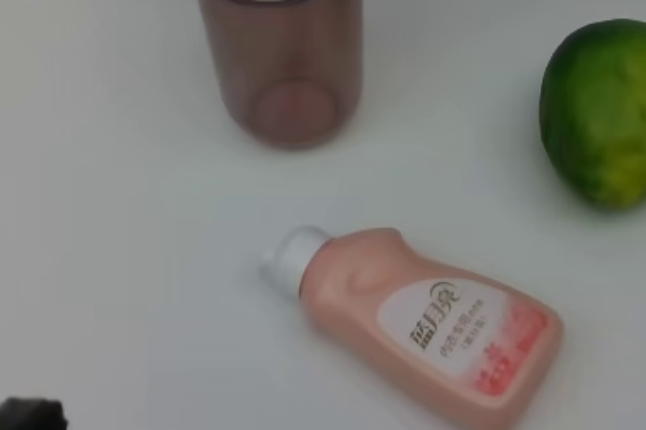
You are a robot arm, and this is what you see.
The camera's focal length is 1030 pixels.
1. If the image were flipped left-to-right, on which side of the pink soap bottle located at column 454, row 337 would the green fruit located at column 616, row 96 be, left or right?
Left.
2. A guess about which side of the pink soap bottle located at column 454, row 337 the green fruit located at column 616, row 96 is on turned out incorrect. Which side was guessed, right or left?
Left.
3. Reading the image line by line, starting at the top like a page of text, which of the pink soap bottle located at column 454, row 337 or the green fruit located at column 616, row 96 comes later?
The pink soap bottle.
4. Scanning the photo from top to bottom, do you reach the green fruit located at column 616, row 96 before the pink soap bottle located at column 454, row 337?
Yes.
